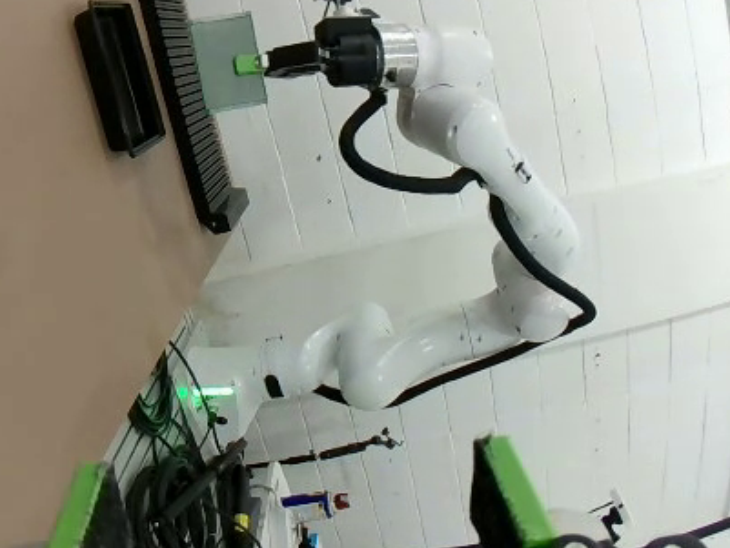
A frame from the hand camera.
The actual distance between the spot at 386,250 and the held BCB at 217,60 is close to 1.50 metres.
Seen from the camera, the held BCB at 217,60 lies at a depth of 0.78 metres.
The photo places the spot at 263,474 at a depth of 1.49 metres.
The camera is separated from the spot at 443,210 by 2.25 metres.
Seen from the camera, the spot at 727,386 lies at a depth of 2.60 metres.
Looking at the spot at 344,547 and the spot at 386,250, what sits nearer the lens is the spot at 386,250.
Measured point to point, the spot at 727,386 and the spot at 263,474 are 2.16 metres apart.
